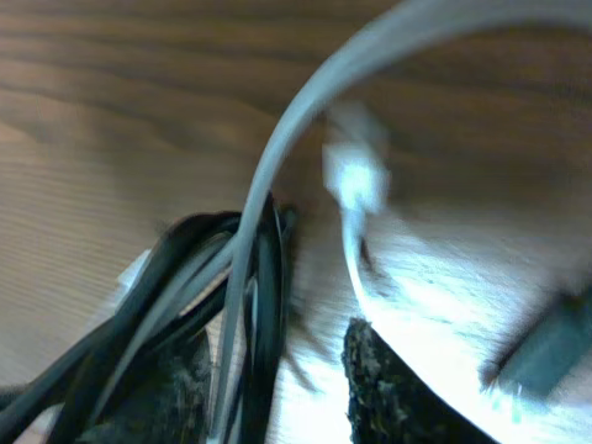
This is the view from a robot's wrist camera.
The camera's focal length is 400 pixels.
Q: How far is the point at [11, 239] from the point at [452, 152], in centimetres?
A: 22.7 centimetres
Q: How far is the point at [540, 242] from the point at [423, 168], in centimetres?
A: 3.7 centimetres
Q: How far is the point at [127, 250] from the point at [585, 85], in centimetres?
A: 17.1 centimetres
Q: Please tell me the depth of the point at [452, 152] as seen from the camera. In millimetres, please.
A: 116 millimetres
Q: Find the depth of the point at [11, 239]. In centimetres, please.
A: 21.3 centimetres
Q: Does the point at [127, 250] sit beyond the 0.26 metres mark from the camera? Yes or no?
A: no
